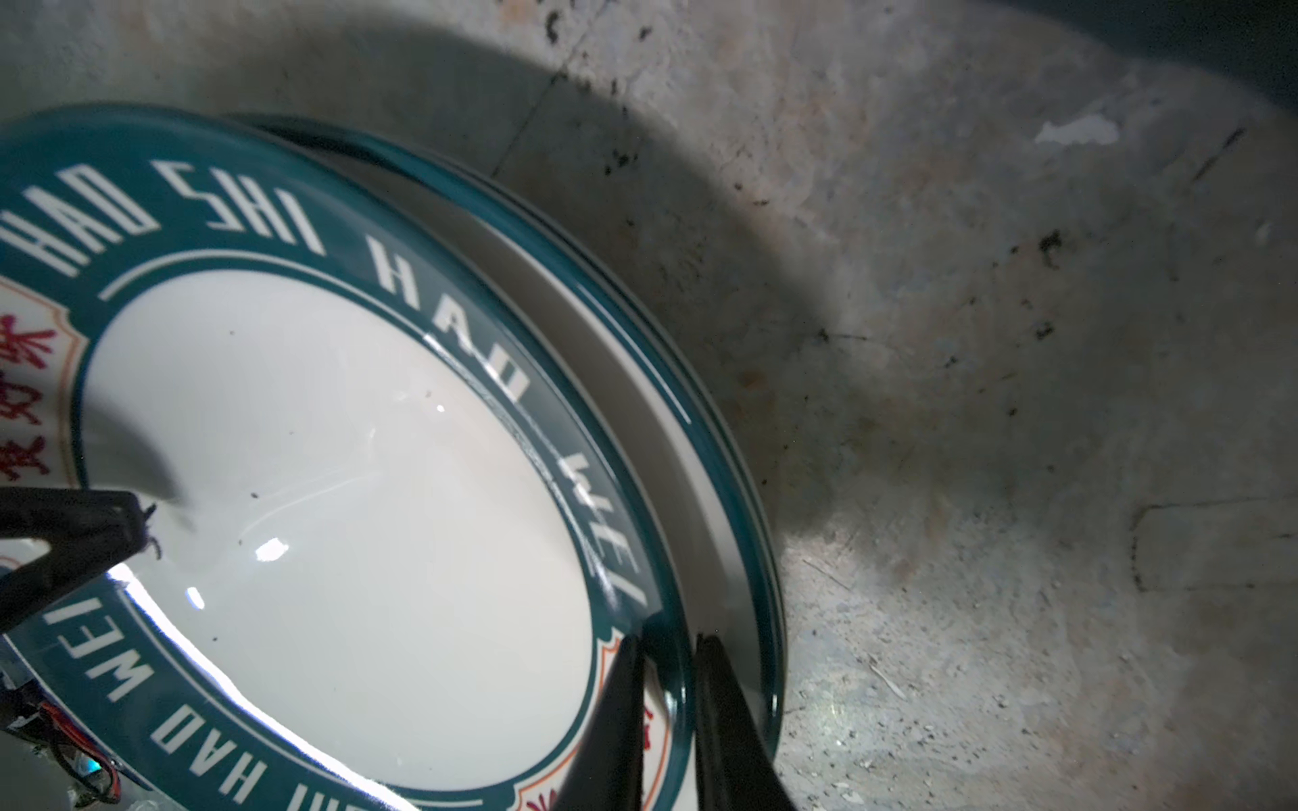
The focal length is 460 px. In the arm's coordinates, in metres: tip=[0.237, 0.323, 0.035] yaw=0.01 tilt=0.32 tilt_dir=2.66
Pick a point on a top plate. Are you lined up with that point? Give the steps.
Top plate: pixel (336, 491)
Where the gripper would land: (692, 570)
Gap right in the picture ≈ -0.088 m
Gap up in the picture ≈ 0.020 m
Picture right, in the arm's axes = (cos(yaw), sin(yaw)) = (cos(0.01), sin(0.01)) = (1.000, 0.010)
Picture up, in the arm's axes = (-sin(yaw), cos(yaw)) = (-0.010, 1.000)
Move = gap right * picture right + gap up * picture up = -0.088 * (1.000, 0.010) + 0.020 * (-0.010, 1.000) = (-0.088, 0.019) m
Target = tip + move = (0.237, 0.323) + (-0.088, 0.019) = (0.149, 0.342) m
Distance to move = sqrt((-0.088)^2 + 0.019^2) = 0.090 m
Lined up (within 0.02 m)? 0.090 >= 0.02, so no
